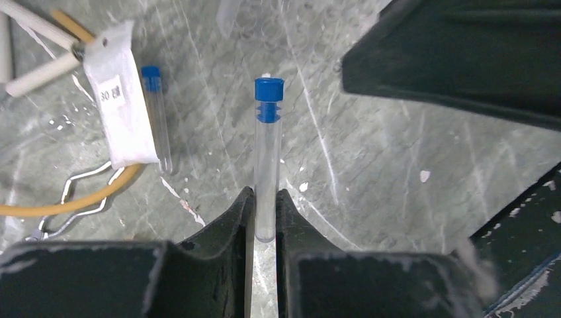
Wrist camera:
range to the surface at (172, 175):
23.1 cm
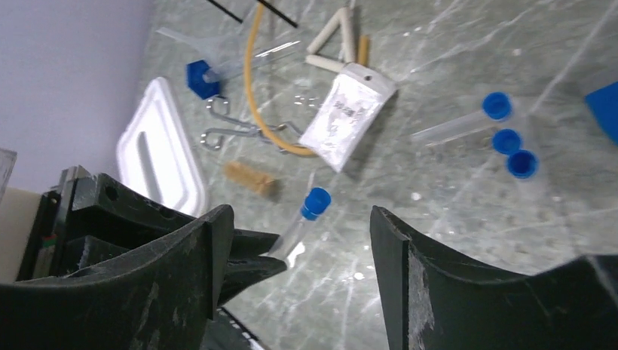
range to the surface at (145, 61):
65.8 cm
